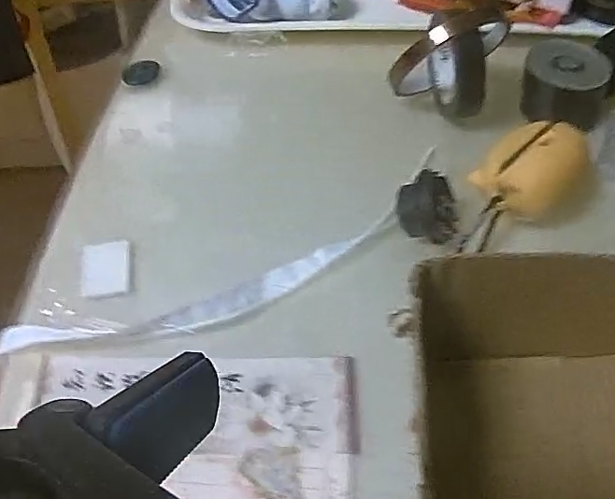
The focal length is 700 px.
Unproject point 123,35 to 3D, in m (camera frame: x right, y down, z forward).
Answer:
(-0.271, -0.296, 0.938)

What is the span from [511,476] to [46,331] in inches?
9.48

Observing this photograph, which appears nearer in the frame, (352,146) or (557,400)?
(557,400)

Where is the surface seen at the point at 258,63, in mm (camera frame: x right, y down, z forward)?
(-40, -139, 512)

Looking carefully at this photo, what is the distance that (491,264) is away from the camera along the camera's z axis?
27.1 centimetres

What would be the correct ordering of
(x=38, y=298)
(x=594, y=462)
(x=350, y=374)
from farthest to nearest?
(x=38, y=298) → (x=350, y=374) → (x=594, y=462)

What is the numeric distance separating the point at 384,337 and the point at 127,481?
266mm

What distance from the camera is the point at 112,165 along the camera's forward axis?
442 millimetres

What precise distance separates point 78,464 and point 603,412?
0.883ft

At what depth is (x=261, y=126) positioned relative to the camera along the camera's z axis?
0.459m

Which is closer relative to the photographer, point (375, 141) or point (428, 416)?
point (428, 416)

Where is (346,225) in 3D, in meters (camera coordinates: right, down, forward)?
(0.022, -0.013, 0.394)

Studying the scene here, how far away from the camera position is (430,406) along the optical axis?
30.3cm

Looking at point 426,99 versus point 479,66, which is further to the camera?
point 426,99

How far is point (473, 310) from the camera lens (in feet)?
0.955

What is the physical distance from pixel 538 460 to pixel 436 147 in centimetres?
22.0

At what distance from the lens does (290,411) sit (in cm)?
31.6

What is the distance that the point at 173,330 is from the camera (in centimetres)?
35.0

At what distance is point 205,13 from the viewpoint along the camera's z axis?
53.7 centimetres

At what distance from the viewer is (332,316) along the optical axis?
35.2 cm

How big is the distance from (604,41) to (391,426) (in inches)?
12.59

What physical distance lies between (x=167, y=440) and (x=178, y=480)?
0.614ft

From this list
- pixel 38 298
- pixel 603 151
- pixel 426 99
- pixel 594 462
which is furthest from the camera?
pixel 426 99
